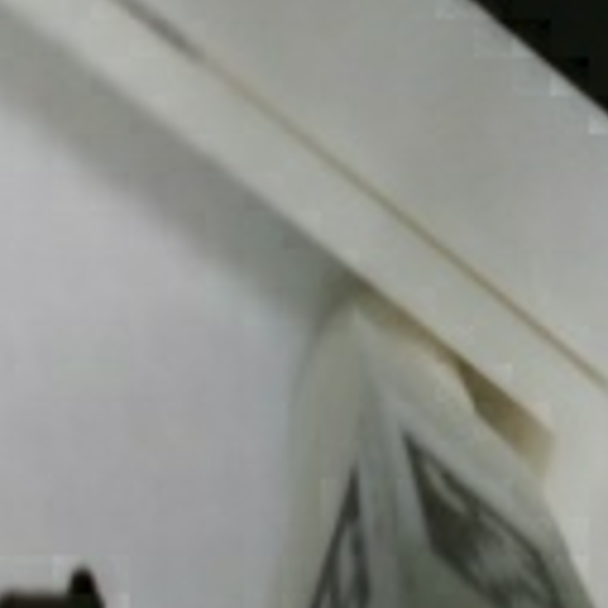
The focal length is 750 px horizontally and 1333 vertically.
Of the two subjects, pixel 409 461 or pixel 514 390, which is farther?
pixel 514 390

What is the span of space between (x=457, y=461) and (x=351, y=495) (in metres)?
0.01

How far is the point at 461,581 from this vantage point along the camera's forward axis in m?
0.07

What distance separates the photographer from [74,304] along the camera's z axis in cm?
13.9

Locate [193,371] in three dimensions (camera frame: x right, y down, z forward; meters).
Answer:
(-0.020, 0.007, 0.141)

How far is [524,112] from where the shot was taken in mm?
109

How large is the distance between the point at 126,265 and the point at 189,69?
0.120ft

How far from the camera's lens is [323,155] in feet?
0.36

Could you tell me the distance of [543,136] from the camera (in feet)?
0.36

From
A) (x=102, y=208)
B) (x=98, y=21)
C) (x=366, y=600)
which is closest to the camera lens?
(x=366, y=600)

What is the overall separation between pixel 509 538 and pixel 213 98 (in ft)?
0.18

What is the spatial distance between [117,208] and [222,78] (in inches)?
1.44

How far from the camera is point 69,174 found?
136 mm

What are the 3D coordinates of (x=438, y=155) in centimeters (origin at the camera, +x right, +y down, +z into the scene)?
(2.0, -1.2, 11.0)

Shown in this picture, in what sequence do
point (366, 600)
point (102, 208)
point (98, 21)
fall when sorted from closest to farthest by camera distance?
point (366, 600) → point (98, 21) → point (102, 208)

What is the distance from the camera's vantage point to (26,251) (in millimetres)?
138

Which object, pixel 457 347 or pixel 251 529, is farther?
pixel 251 529

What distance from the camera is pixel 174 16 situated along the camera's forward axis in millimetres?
107

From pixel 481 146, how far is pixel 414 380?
0.02m

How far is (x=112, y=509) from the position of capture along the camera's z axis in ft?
0.47

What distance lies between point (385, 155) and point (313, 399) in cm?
3.3

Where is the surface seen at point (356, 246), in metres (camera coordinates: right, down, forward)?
(0.008, -0.005, 0.112)

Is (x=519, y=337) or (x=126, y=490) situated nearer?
(x=519, y=337)
